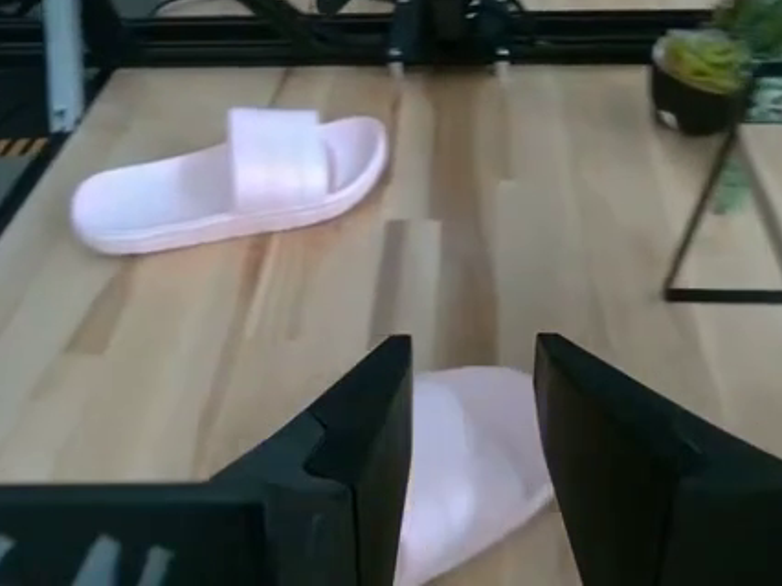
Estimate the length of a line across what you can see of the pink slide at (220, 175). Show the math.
Actual size ≈ 24.6 cm
Endpoints: (72, 200), (385, 148)
Size in pixels = √((385 − 72)² + (200 − 148)²) = 317 px
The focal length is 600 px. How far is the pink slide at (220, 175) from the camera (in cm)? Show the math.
Depth = focal length × actual size ÷ size in pixels = 600 × 24.6 ÷ 317 = 46.6 cm
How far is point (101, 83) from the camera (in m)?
0.619
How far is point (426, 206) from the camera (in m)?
0.482
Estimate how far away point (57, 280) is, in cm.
44.6
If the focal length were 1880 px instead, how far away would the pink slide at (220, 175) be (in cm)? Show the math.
Depth = focal length × actual size ÷ size in pixels = 1880 × 24.6 ÷ 317 = 145.9 cm
